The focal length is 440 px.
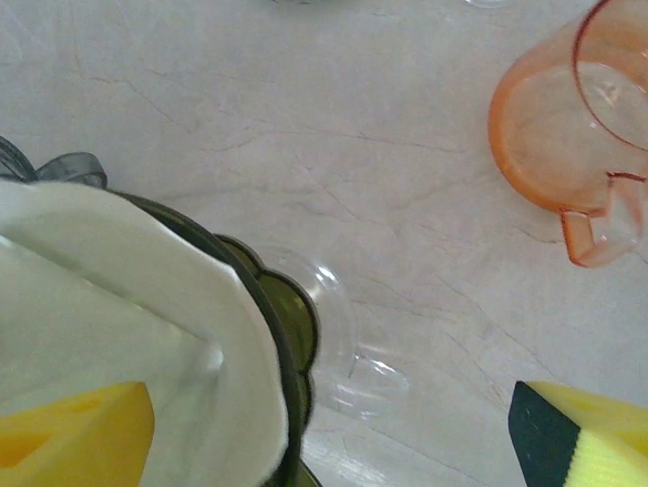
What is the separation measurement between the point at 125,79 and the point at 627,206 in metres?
0.301

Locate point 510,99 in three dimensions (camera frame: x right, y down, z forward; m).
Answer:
(0.109, -0.084, 0.253)

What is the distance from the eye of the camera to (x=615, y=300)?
244 mm

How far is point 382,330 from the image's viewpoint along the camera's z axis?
0.259 m

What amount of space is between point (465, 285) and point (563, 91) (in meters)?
0.129

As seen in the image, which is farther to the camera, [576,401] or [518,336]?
[518,336]

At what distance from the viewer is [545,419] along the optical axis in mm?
80

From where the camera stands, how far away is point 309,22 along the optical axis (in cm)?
27.9

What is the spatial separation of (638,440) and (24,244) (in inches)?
5.06

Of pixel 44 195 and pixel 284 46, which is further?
pixel 284 46

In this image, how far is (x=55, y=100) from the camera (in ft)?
0.979

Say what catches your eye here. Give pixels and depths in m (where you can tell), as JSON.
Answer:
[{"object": "orange transparent jug", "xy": [574, 127]}, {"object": "filter", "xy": [108, 304], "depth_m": 0.109}]

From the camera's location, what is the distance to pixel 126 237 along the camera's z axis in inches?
3.80

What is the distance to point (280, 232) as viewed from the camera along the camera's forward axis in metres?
0.271

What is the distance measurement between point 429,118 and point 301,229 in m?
0.103

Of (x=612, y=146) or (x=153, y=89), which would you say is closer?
(x=612, y=146)

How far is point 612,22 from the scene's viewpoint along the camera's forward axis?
0.824ft

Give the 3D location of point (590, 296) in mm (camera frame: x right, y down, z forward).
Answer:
(152, 30, 246)
